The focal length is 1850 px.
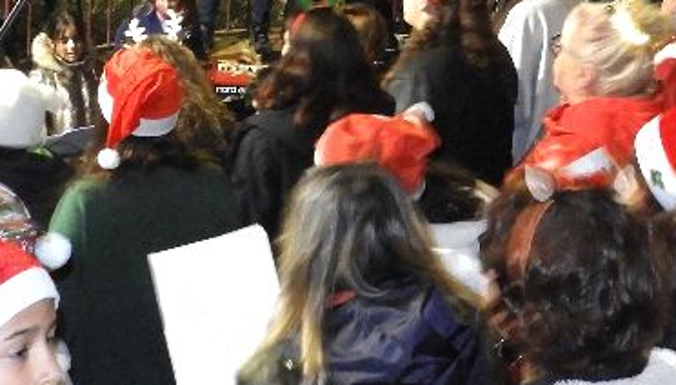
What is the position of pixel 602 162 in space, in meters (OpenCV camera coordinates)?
(0.67, -0.08, 4.73)

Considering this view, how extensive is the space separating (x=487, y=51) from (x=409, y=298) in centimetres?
256

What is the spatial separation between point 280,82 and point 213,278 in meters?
1.04

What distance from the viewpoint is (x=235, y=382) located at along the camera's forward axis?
3.73 meters

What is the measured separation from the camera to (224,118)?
4797mm

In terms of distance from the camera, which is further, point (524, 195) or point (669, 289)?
point (524, 195)

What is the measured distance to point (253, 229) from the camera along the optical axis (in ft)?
13.8

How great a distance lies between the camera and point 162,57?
4.53m

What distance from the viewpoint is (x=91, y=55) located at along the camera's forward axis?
8.58m

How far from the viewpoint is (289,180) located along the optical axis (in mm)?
5001

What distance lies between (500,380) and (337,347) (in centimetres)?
34

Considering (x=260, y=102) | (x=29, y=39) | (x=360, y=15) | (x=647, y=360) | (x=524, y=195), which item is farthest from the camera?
(x=29, y=39)

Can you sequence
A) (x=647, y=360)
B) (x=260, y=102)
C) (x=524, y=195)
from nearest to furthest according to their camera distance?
(x=647, y=360)
(x=524, y=195)
(x=260, y=102)

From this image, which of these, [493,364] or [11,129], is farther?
[11,129]

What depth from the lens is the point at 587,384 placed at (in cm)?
307

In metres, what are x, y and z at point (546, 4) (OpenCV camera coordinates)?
(0.77, -0.69, 6.86)

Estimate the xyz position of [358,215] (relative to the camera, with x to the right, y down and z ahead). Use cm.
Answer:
(4, 4, 358)

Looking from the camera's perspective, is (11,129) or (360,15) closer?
(11,129)

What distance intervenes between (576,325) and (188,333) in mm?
1266

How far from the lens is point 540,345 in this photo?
10.2 feet

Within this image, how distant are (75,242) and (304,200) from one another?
2.35 feet

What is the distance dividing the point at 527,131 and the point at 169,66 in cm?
274

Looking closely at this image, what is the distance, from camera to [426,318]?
138 inches
